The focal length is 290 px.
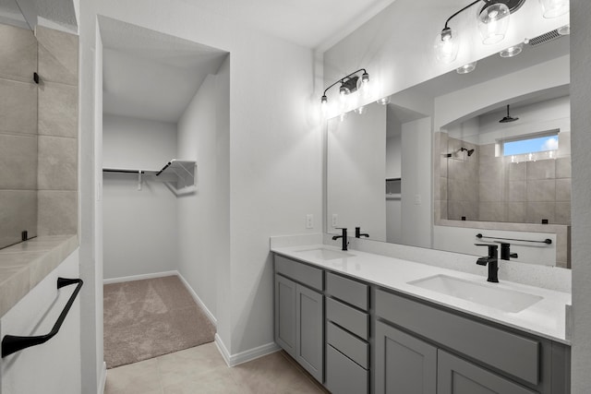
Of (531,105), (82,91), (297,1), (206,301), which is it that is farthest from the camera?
(206,301)

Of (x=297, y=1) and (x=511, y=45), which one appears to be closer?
(x=511, y=45)

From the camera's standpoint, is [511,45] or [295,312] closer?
[511,45]

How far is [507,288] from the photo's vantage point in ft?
4.43

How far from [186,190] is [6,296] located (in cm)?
374

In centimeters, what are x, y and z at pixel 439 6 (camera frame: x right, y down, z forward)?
(87, -115, 176)

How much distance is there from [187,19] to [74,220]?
154 cm

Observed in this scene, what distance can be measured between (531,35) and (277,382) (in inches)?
98.2

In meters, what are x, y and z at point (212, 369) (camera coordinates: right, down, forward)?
(-0.62, 1.30, 2.19)

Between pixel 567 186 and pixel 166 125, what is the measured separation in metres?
4.86

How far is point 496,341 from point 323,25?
2.37 meters

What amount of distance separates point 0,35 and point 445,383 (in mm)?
1994

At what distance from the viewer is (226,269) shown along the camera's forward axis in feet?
7.65

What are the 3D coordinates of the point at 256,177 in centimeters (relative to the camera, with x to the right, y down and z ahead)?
(-32, -16, 238)

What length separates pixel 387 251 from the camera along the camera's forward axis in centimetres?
214

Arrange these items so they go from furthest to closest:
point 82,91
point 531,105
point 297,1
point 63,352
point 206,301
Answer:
point 206,301 → point 297,1 → point 82,91 → point 531,105 → point 63,352

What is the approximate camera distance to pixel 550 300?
120 centimetres

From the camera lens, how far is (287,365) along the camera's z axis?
2.22m

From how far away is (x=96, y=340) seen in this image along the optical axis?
179 centimetres

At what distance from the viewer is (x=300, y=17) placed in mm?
2242

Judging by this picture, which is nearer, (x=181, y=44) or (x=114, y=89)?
(x=181, y=44)

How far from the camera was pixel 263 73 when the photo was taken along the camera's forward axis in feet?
7.91

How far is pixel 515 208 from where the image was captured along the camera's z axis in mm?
1490
